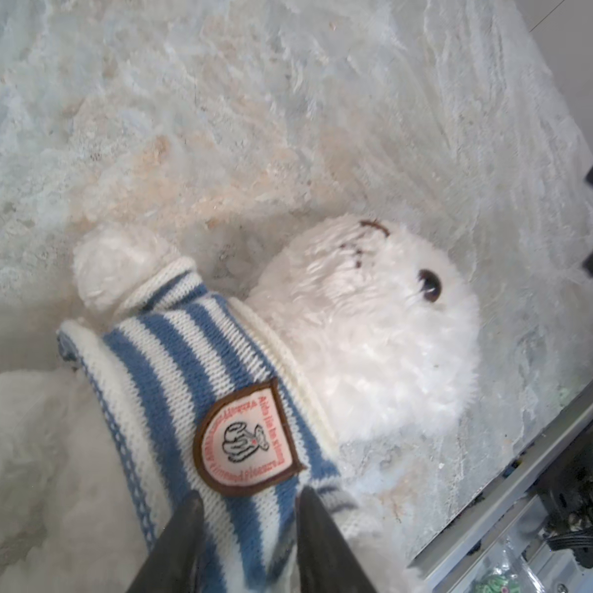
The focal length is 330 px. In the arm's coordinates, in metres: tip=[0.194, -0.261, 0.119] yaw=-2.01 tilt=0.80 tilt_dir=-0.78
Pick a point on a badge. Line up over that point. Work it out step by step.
Badge: at (246, 444)
Where the gripper would land: (230, 495)
Error right in the image ~ 0.006 m
Error up in the image ~ 0.015 m
Image right, in the arm's axes = (cos(yaw), sin(yaw)) = (cos(-2.01), sin(-2.01)) = (-0.425, -0.905)
Image up, in the arm's axes = (-sin(yaw), cos(yaw)) = (0.905, -0.425)
Move = error right * image right + error up * image up = 0.006 * (-0.425, -0.905) + 0.015 * (0.905, -0.425) = (0.011, -0.012) m
Target = tip + move = (0.194, -0.261) + (0.011, -0.012) = (0.205, -0.273) m
Distance to move = sqrt(0.011**2 + (-0.012)**2) = 0.016 m
Already lined up (within 0.02 m)? 0.016 < 0.02, so yes
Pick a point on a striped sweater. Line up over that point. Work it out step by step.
Striped sweater: at (170, 369)
Where the gripper would land: (230, 495)
Error right in the image ~ -0.020 m
Error up in the image ~ 0.038 m
Image right, in the arm's axes = (cos(yaw), sin(yaw)) = (cos(-2.01), sin(-2.01)) = (-0.425, -0.905)
Image up, in the arm's axes = (-sin(yaw), cos(yaw)) = (0.905, -0.425)
Move = error right * image right + error up * image up = -0.020 * (-0.425, -0.905) + 0.038 * (0.905, -0.425) = (0.043, 0.002) m
Target = tip + move = (0.194, -0.261) + (0.043, 0.002) = (0.237, -0.259) m
Distance to move = sqrt(0.043**2 + 0.002**2) = 0.043 m
Already lined up (within 0.02 m)? 0.043 >= 0.02, so no
